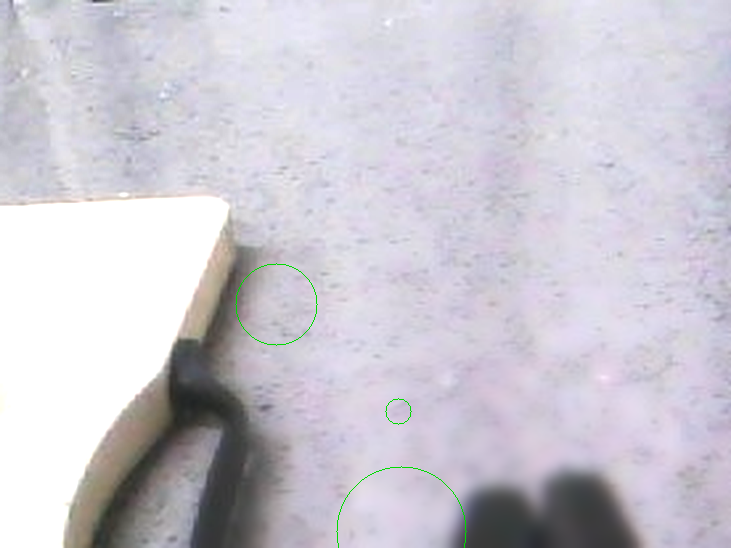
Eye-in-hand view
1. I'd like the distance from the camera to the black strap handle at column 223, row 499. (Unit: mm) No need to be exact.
That's 267 millimetres.
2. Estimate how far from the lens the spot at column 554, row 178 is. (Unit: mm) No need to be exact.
Looks like 434 millimetres.
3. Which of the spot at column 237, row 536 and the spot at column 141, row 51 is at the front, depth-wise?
That would be the spot at column 237, row 536.
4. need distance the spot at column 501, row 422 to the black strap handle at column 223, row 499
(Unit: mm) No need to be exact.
Just about 70 millimetres.
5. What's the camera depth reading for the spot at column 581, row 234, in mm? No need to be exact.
Roughly 392 millimetres.
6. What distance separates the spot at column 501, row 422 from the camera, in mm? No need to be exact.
Maybe 302 millimetres.
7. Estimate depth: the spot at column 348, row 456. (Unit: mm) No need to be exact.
The spot at column 348, row 456 sits about 297 millimetres away.
